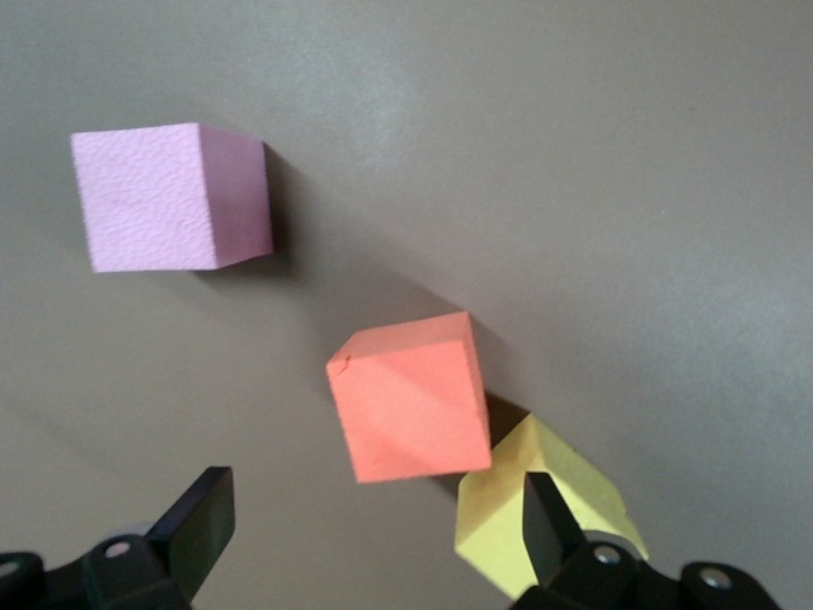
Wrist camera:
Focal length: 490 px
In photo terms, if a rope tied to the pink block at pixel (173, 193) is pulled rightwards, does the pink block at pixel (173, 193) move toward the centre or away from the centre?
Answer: toward the centre
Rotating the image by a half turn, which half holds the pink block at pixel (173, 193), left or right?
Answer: right
